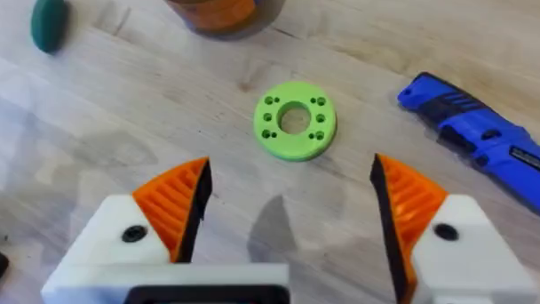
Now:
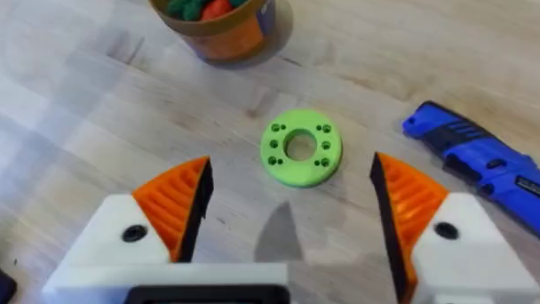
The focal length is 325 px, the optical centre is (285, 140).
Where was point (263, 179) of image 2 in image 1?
[257, 152]
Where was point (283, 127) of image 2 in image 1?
[277, 100]
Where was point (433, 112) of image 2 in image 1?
[429, 83]
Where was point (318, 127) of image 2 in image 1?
[312, 100]
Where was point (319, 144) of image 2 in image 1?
[313, 117]
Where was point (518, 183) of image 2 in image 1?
[512, 153]
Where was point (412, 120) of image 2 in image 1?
[408, 91]
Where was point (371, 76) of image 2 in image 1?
[367, 48]
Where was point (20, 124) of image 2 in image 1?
[4, 98]
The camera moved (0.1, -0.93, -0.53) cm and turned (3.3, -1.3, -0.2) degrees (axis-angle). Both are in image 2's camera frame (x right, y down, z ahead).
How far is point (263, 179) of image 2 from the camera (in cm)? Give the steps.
Same point in image 1: (257, 152)
Lens distortion: small
Corrected for the turn = (257, 152) rotated by (-3.3, 1.3, 0.2) degrees = (264, 171)
Disparity in y = 171 - 179 = -8 px, too small to triangulate
Estimated depth ≈ 37.1 cm
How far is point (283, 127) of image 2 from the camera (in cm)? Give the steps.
Same point in image 1: (277, 100)
Lens distortion: small
Corrected for the turn = (277, 100) rotated by (-3.3, 1.3, 0.2) degrees = (285, 119)
Disparity in y = 119 - 127 = -8 px, too small to triangulate
Estimated depth ≈ 37.1 cm
